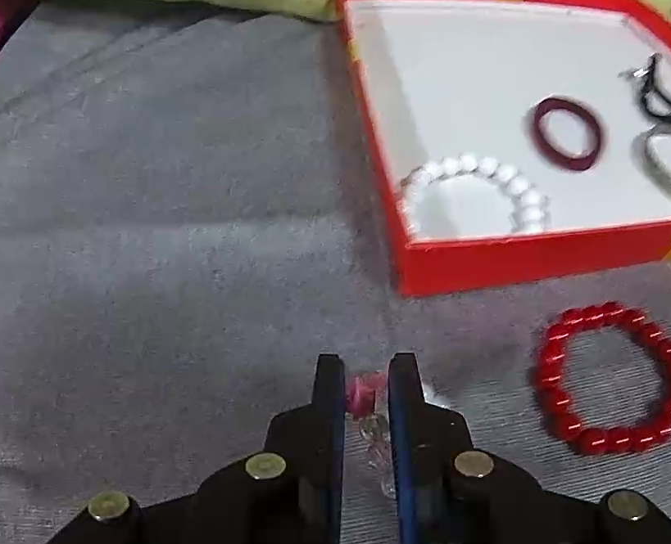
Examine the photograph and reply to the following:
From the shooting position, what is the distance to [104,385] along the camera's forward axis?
0.540ft

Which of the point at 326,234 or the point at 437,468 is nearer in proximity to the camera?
the point at 437,468

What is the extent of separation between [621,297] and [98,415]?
203 mm

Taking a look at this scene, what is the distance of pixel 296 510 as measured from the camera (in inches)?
3.12

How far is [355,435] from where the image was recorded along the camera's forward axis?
0.496 ft

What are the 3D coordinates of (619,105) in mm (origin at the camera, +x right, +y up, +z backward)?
(173, 100, -258)

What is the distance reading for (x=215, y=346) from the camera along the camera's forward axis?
6.90 inches

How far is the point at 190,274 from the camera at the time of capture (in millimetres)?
196

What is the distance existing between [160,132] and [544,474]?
0.799 ft

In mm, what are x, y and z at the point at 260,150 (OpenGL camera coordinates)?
(-38, 60, -245)

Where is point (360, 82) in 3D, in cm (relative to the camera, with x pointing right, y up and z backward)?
(1.2, 9.7, -24.4)

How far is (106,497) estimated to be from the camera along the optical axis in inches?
2.90

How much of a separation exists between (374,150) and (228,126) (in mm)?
91

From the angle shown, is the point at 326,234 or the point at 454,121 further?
the point at 454,121

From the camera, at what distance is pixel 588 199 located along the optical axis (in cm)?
21.1

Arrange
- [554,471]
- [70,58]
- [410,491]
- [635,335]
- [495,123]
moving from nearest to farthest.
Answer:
[410,491] → [554,471] → [635,335] → [495,123] → [70,58]

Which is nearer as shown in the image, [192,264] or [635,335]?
[635,335]

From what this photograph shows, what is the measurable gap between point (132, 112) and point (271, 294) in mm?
159

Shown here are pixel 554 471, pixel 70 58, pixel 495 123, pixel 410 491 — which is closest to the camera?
pixel 410 491

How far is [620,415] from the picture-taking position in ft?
0.486

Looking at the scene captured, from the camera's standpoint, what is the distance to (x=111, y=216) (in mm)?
216

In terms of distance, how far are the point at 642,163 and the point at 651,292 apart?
8.6 centimetres

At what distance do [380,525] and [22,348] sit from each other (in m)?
0.150
